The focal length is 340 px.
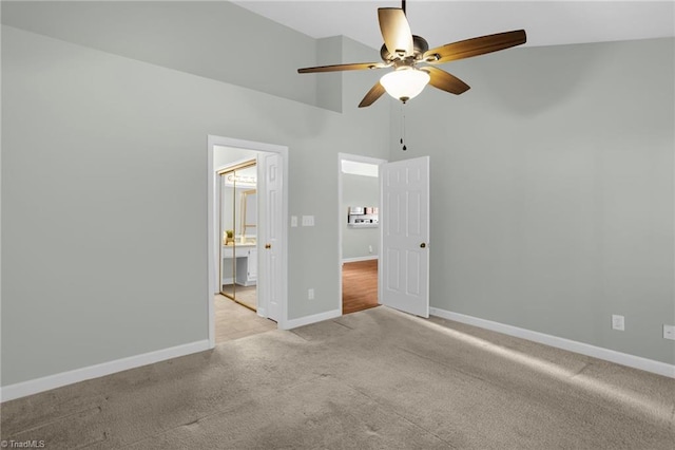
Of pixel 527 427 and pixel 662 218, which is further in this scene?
pixel 662 218

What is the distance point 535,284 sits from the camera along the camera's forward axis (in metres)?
3.49

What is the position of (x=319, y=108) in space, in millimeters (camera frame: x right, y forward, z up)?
(-224, 4086, 1413)

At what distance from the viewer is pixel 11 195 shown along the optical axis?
2.36 m

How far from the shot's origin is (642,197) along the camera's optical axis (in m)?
2.85

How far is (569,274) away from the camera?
3258 millimetres

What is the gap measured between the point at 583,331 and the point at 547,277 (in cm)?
56

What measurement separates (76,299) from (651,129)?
4841 millimetres

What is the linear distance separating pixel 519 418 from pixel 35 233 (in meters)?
3.58

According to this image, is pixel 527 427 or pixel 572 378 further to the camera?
pixel 572 378

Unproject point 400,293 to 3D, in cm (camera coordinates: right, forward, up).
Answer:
(83, 448, -90)

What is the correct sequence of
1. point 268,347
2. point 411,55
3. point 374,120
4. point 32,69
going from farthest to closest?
point 374,120
point 268,347
point 32,69
point 411,55

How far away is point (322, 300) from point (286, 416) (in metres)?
2.02

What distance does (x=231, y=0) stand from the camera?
370 centimetres

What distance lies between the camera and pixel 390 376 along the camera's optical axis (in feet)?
8.94

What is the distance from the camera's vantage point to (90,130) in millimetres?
2635

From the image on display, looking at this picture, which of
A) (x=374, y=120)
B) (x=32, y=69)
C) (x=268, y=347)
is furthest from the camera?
(x=374, y=120)

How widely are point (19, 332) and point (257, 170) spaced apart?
272 centimetres

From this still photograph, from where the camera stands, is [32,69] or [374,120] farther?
[374,120]

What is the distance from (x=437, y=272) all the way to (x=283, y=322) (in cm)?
202

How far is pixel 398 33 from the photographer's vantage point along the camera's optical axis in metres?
1.81

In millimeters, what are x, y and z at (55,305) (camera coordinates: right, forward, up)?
(-2116, 2527, -605)

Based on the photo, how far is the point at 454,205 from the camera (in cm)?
414
